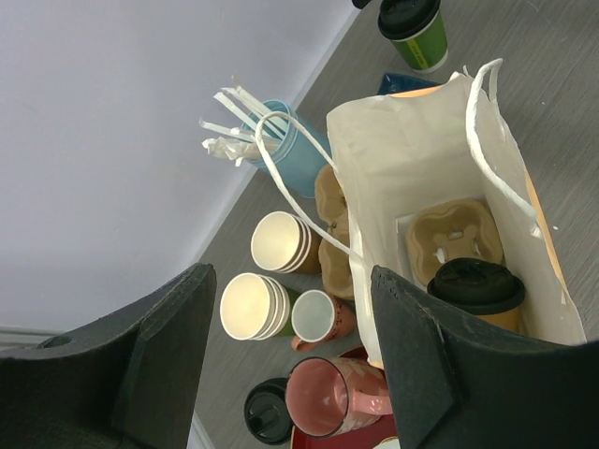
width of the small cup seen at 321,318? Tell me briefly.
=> That'd be about 7.8 cm.
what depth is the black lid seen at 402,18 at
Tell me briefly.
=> It's 50.8 cm away.
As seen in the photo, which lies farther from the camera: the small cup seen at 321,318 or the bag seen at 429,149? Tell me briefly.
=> The small cup lies farther out.
